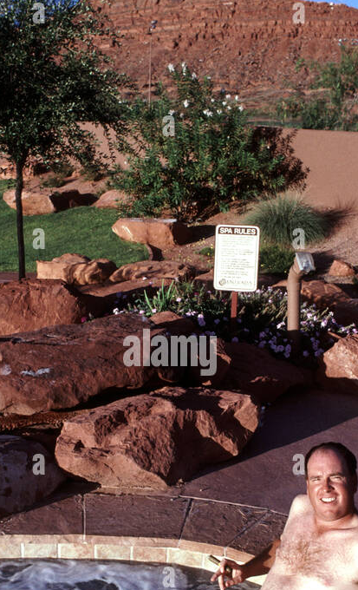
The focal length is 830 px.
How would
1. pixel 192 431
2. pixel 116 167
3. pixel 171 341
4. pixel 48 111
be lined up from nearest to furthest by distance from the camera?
pixel 192 431 → pixel 171 341 → pixel 48 111 → pixel 116 167

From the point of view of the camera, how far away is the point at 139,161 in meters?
16.7

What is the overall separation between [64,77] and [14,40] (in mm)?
680

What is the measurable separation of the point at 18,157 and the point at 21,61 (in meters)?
1.16

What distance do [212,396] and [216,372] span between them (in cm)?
52

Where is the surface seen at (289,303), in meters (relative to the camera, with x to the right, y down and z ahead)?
(0.93, 0.07, 7.05)

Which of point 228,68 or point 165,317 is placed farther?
point 228,68

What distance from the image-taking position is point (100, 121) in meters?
10.5

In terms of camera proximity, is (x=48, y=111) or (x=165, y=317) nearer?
(x=165, y=317)

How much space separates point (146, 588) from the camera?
13.7 feet

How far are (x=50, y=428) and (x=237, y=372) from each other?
5.01ft

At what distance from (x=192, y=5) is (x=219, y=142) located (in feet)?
200

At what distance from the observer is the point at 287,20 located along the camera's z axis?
65.7 metres

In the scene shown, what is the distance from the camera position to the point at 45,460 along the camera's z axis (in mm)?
4825

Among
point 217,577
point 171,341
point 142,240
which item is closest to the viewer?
point 217,577

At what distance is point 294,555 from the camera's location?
11.3ft

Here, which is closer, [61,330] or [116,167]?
[61,330]

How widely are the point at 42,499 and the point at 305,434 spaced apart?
1993mm

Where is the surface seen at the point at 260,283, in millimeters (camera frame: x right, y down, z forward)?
(932, -125, 9608)

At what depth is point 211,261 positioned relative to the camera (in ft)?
44.4

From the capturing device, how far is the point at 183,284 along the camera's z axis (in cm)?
806

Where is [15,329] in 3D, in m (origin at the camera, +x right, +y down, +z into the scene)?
(-1.44, 0.30, 7.32)

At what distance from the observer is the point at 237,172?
16513 mm
